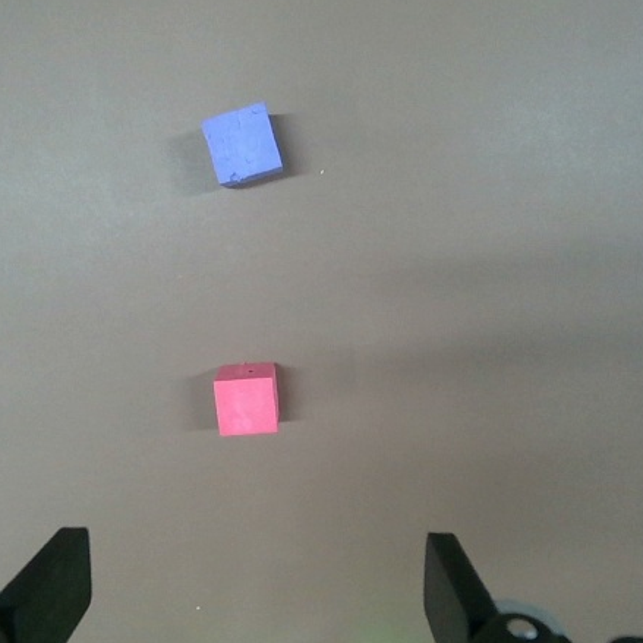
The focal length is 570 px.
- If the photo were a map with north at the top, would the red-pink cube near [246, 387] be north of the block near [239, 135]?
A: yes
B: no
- B
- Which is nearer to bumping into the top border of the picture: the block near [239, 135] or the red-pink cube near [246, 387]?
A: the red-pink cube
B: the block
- B
